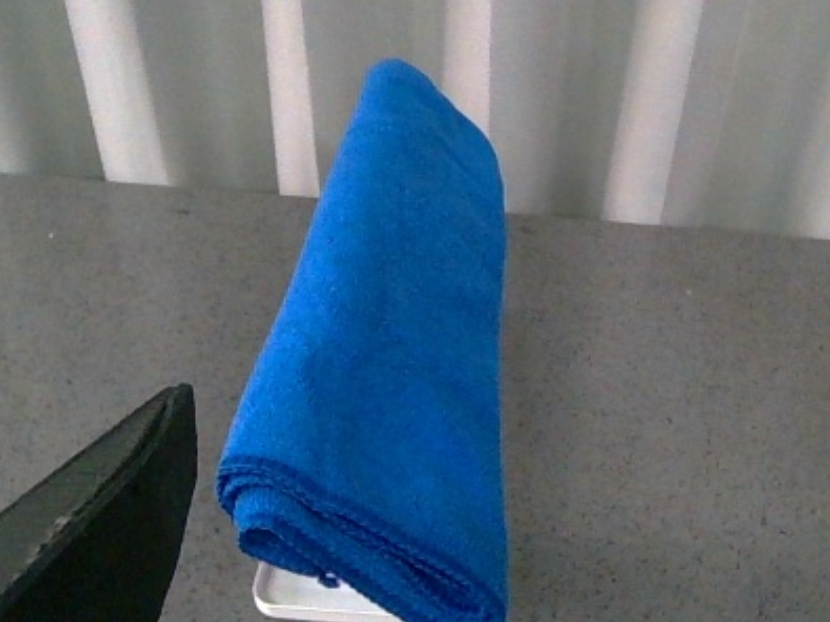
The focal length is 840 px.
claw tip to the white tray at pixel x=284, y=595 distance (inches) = 13.2
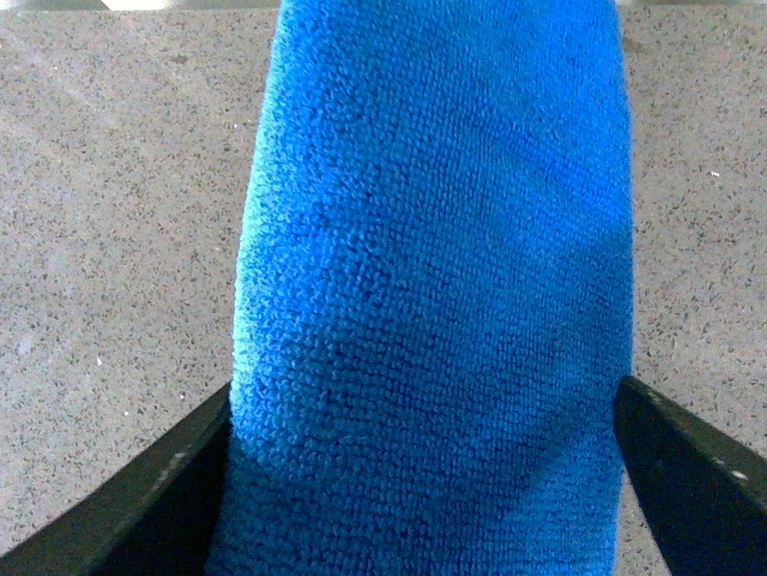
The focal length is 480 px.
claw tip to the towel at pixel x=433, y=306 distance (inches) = 1.0
